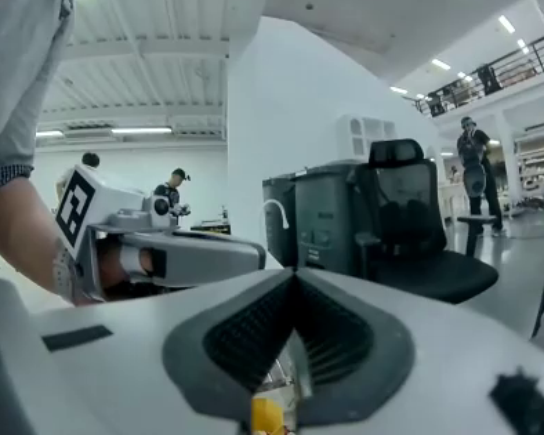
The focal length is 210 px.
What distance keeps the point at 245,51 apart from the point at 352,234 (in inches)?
67.49

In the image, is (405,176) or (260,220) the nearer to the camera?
(405,176)

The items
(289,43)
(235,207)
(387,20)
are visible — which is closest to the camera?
(235,207)

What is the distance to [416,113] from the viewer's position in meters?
3.053

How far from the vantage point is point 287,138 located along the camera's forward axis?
2344mm

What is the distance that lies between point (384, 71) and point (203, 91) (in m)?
5.745

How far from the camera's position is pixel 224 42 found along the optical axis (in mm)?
1737

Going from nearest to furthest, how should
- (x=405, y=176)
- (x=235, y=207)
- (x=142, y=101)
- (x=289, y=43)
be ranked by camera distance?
1. (x=405, y=176)
2. (x=235, y=207)
3. (x=289, y=43)
4. (x=142, y=101)

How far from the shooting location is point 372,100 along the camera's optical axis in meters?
2.713

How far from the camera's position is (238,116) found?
150.6 centimetres

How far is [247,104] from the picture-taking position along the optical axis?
1.506m

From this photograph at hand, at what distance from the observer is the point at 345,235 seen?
1.267 meters

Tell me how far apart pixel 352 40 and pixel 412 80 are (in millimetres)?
2788

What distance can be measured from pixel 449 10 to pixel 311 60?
4827 mm

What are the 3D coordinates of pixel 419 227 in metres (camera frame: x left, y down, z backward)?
(-0.839, 0.092, -1.053)

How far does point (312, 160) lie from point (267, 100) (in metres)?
0.938

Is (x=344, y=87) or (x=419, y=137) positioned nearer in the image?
(x=344, y=87)

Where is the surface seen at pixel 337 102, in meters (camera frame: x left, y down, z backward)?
(-0.915, -1.590, -2.527)

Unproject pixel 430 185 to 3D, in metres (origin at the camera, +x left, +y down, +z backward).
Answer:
(-0.943, -0.150, -1.038)

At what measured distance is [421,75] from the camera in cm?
499.9

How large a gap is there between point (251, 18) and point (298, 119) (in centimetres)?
131.7

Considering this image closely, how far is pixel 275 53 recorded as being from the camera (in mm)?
2212

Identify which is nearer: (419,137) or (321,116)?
(321,116)
